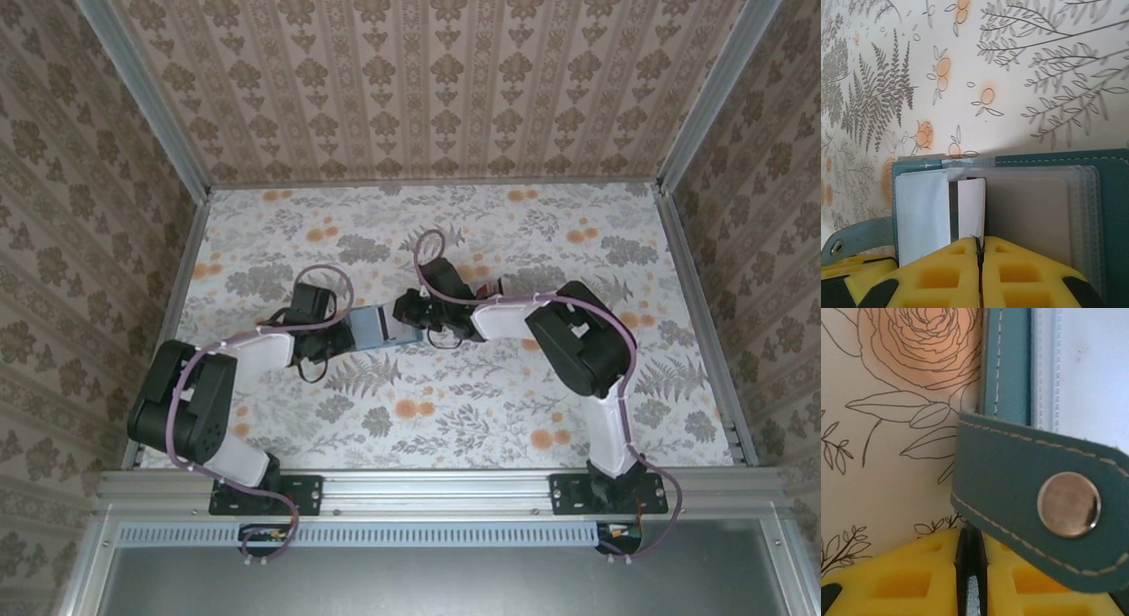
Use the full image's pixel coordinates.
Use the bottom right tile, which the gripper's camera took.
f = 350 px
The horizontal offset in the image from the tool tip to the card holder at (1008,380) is 0.01 m to the right.
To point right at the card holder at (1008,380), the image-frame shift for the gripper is up.
